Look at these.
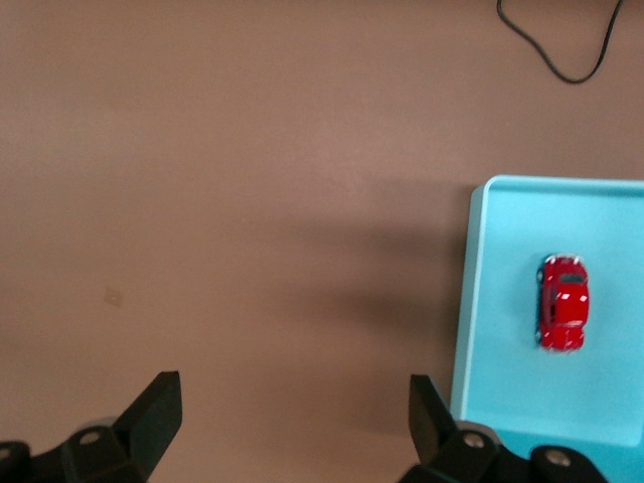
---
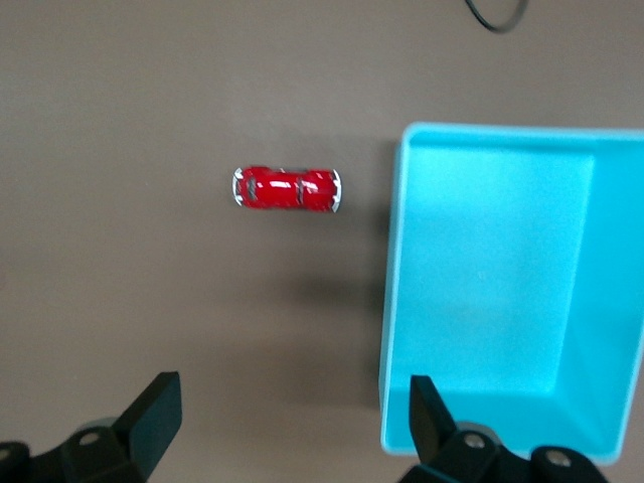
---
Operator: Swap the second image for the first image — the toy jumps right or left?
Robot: Right.
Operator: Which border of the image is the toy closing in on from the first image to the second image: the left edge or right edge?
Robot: Left edge.
